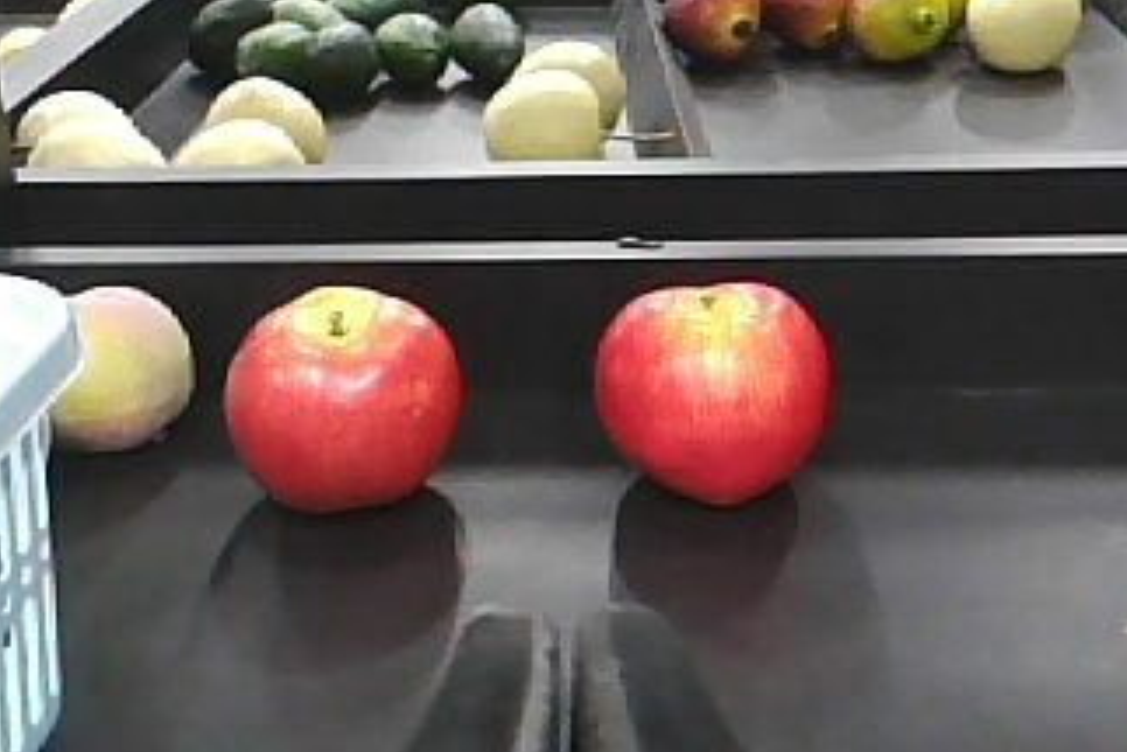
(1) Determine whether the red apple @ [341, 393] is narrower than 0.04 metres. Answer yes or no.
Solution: no
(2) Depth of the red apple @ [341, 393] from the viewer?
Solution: roughly 0.693 metres
